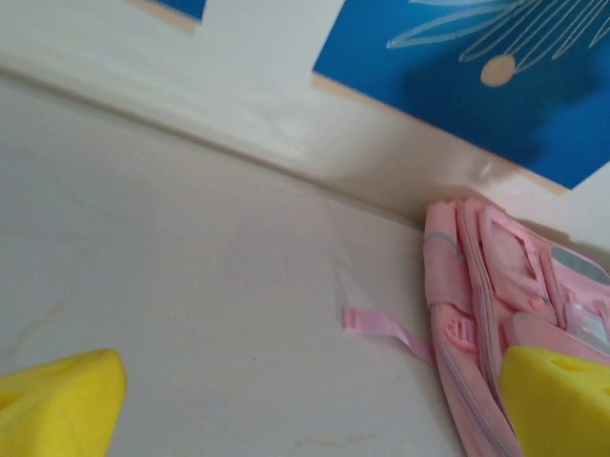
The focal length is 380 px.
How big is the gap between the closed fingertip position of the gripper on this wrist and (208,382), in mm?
226

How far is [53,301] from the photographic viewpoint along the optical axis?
27.8 cm

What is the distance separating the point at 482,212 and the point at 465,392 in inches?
10.16

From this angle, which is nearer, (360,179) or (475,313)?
(475,313)

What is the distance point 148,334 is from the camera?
0.29 m

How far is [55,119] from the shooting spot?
38.7cm

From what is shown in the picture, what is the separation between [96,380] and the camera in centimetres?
8.3

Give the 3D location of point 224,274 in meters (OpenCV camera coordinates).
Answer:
(-0.077, 0.044, 0.356)

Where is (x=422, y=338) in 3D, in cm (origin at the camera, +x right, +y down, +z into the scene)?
(12.8, 12.1, 40.7)

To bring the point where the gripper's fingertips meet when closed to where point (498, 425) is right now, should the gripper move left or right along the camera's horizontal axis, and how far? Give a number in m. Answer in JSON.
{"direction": "right", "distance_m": 0.165}

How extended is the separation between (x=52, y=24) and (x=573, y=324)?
0.68 metres

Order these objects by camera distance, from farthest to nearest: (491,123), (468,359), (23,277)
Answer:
(491,123) > (468,359) > (23,277)

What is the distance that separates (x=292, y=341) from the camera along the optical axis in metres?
0.34

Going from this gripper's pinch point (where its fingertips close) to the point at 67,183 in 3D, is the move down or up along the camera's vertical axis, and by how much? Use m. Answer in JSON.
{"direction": "up", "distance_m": 0.076}

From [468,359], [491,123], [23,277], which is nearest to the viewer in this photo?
[23,277]

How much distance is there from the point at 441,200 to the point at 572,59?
0.737 ft

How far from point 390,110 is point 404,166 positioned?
8.8 centimetres

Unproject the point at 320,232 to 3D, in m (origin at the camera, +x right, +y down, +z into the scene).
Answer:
(0.018, 0.006, 0.448)

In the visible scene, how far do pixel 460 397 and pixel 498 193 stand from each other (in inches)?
12.46

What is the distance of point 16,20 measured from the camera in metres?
0.38

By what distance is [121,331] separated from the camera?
0.28m

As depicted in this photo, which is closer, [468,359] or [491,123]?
[468,359]

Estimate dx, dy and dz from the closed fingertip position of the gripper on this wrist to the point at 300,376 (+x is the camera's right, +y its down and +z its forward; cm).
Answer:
(-0.6, 9.4, 23.0)

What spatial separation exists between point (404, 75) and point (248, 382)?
0.35 metres

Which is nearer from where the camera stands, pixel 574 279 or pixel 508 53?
pixel 508 53

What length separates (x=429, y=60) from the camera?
1.330 feet

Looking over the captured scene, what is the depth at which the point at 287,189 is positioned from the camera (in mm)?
472
